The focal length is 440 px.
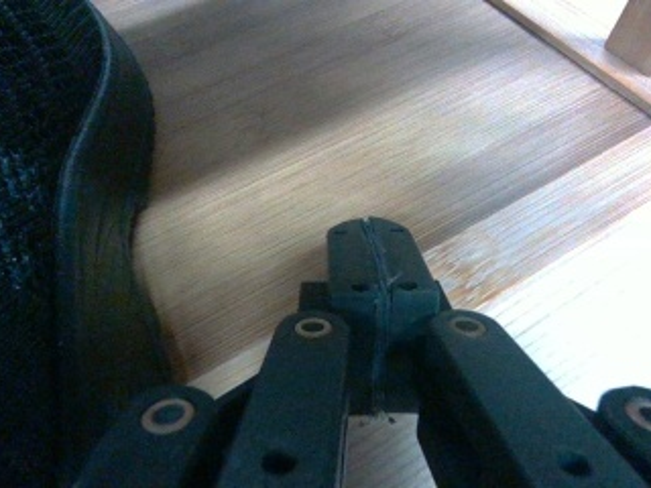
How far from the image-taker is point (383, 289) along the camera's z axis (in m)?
0.078

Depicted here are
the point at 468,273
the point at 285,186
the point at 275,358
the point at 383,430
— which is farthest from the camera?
the point at 285,186

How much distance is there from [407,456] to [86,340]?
6.8cm

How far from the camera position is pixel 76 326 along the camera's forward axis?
0.084 m

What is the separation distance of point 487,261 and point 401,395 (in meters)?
0.051

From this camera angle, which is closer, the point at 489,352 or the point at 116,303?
the point at 489,352

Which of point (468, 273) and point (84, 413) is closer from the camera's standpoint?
point (84, 413)

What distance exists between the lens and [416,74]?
0.161 meters

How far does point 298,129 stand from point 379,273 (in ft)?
0.278

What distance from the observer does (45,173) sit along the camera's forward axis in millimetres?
108

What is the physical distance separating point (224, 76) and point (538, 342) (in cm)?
13.9

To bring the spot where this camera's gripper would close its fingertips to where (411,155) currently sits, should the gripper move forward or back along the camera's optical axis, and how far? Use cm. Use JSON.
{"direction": "forward", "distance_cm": 2.9}

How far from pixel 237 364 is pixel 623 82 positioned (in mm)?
152

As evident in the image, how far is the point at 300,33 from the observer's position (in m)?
0.176

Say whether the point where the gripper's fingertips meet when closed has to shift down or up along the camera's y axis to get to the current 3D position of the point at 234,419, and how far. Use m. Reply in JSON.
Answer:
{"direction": "down", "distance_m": 0.018}

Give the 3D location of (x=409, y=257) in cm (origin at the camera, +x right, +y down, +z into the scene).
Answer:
(1.7, 0.3, 8.7)

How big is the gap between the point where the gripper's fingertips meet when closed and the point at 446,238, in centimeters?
3.1

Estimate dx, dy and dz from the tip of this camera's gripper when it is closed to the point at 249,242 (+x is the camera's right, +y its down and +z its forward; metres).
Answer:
(-0.032, -0.008, 0.017)

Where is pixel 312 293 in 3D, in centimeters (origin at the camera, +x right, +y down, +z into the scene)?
(-0.3, 1.0, 8.9)

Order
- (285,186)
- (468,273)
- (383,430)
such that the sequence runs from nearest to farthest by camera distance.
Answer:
(383,430) → (468,273) → (285,186)

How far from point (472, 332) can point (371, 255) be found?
2.5cm

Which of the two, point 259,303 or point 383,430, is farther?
point 259,303

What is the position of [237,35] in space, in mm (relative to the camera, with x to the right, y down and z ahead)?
(-36, -84, 178)

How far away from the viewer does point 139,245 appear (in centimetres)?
13.2

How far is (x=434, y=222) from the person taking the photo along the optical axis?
13.1 cm

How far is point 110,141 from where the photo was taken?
0.126 m

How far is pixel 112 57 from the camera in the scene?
0.404 feet
